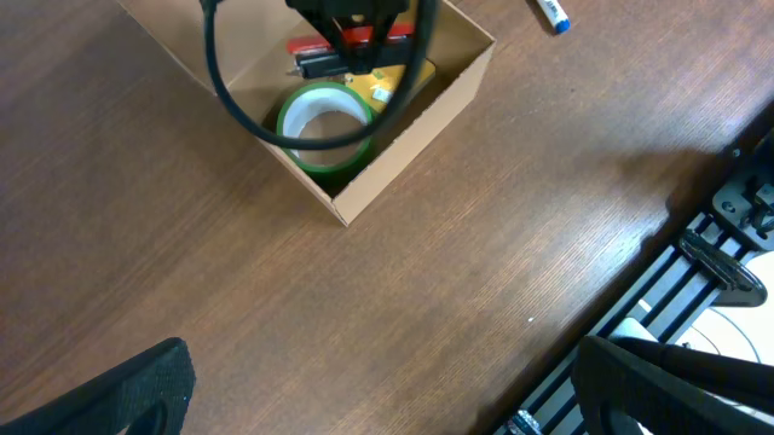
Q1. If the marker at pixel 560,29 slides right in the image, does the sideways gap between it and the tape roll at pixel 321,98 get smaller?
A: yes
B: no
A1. B

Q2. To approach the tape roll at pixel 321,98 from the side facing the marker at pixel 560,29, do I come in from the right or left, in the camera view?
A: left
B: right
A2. B

